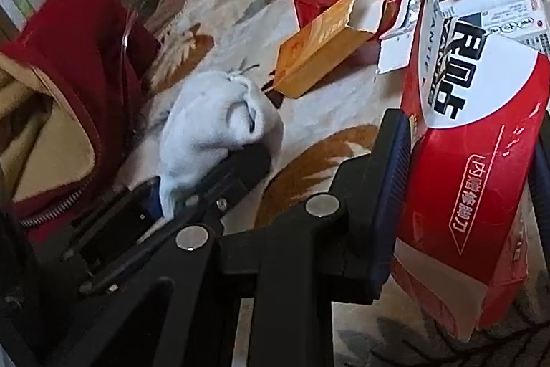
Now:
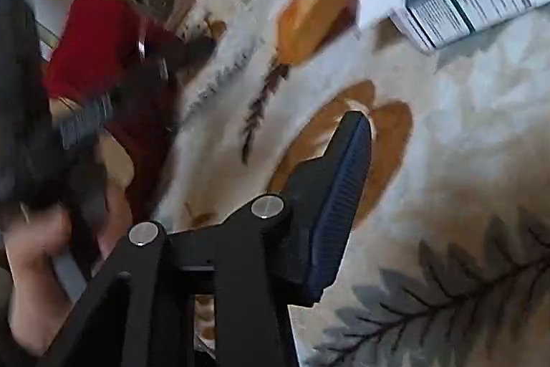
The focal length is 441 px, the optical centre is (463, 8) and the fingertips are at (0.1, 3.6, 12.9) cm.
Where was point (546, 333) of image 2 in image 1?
out of view
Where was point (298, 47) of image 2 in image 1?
[298, 78]
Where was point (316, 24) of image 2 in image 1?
[324, 59]
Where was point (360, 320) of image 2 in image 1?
out of view
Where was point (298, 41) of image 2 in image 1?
[301, 73]
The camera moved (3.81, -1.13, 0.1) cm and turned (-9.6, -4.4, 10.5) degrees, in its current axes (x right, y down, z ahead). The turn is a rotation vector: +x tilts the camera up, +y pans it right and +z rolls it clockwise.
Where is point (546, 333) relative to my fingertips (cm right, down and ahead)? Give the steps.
In image 1: out of view, so can't triangulate
Estimated depth ≈ 13.6 cm
Right of the camera ≈ 3.2 cm
Down from the camera ≈ 12.7 cm
From the fingertips = (right, down, depth) - fingertips = (3.2, 12.7, 13.6) - (0.1, 3.6, 12.9) = (3.1, 9.1, 0.7) cm
Is that point where the fingertips would close? no
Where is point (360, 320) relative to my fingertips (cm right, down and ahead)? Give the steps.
In image 1: out of view, so can't triangulate
Estimated depth ≈ 17.9 cm
Right of the camera ≈ -5.2 cm
Down from the camera ≈ 15.9 cm
From the fingertips = (right, down, depth) - fingertips = (-5.2, 15.9, 17.9) - (0.1, 3.6, 12.9) = (-5.3, 12.3, 5.0) cm
Is that point where the fingertips would close? no
